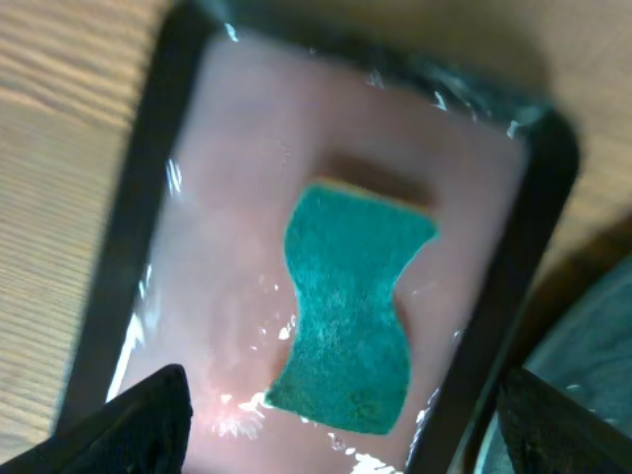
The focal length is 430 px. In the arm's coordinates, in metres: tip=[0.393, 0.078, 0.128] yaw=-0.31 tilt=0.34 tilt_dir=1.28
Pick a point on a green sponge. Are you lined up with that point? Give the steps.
Green sponge: at (358, 235)
Where the gripper would land: (344, 282)
Offset right in the picture ~ 0.006 m
Offset up in the picture ~ 0.023 m
Picture right, in the arm's axes = (cos(yaw), sin(yaw)) = (cos(-0.31), sin(-0.31)) = (0.952, -0.305)
Picture up, in the arm's axes = (-sin(yaw), cos(yaw)) = (0.305, 0.952)
Move = offset right * picture right + offset up * picture up = 0.006 * (0.952, -0.305) + 0.023 * (0.305, 0.952) = (0.013, 0.020) m
Target = tip + move = (0.393, 0.078) + (0.013, 0.020) = (0.406, 0.098) m
Length of the move = sqrt(0.013**2 + 0.020**2) = 0.024 m
Lined up (within 0.02 m)? 0.024 >= 0.02, so no
